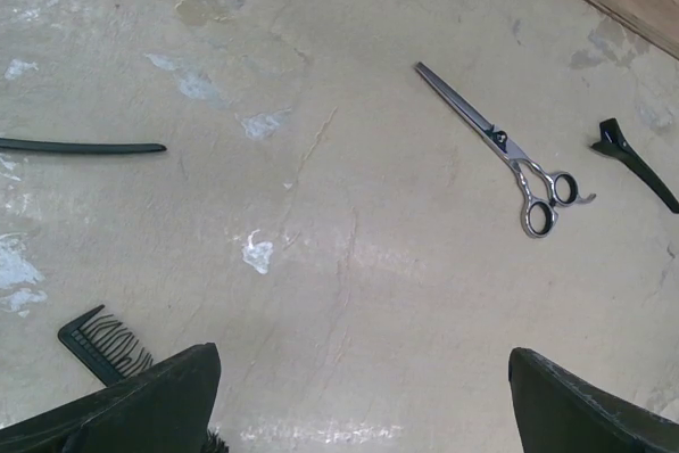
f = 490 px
Is it true or false that the black comb @ [105, 345] lies on the side of the scissors @ [510, 151] opposite the left? False.
Using only one horizontal arrow key, which one, left or right, walks a crosshair from the scissors @ [510, 151] onto the black comb @ [105, 345]? Left.
